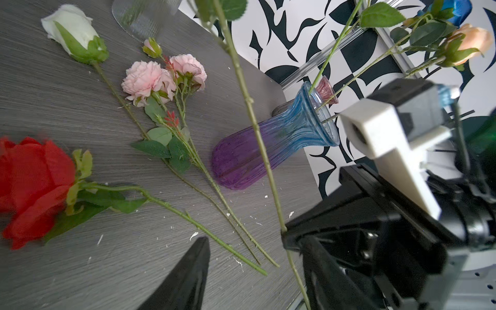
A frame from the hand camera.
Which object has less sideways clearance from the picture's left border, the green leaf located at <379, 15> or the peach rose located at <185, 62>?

the peach rose

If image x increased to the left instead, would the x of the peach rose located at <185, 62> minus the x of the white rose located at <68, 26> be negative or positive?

negative

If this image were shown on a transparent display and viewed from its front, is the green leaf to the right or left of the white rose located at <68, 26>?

right

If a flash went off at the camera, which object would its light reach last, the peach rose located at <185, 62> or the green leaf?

the peach rose

